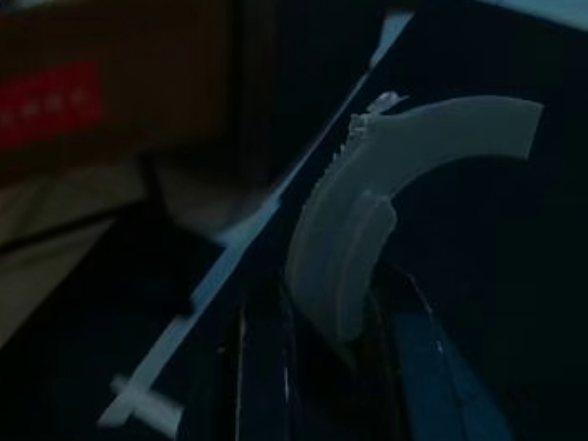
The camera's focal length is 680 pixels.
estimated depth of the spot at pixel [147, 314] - 96.8cm
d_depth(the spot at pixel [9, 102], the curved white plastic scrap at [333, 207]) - 43.6cm
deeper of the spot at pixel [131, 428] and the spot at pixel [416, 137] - the spot at pixel [131, 428]
